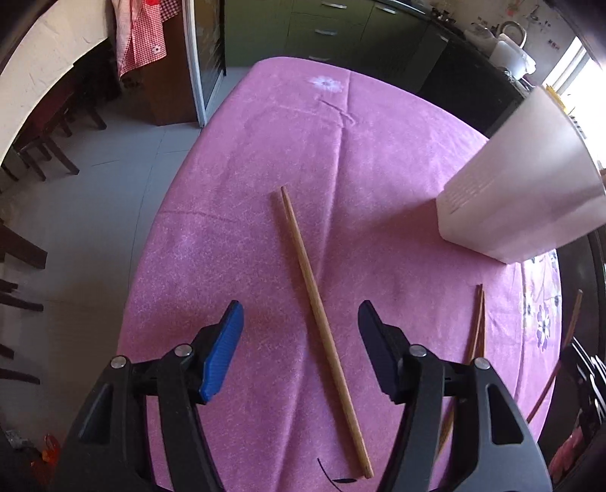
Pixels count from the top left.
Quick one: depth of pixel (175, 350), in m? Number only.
0.071

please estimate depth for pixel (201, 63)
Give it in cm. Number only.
80.9

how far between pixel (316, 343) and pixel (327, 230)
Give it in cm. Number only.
8.0

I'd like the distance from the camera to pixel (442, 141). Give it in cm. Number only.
24.0

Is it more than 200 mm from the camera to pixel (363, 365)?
No.

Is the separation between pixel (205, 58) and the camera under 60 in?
Yes.

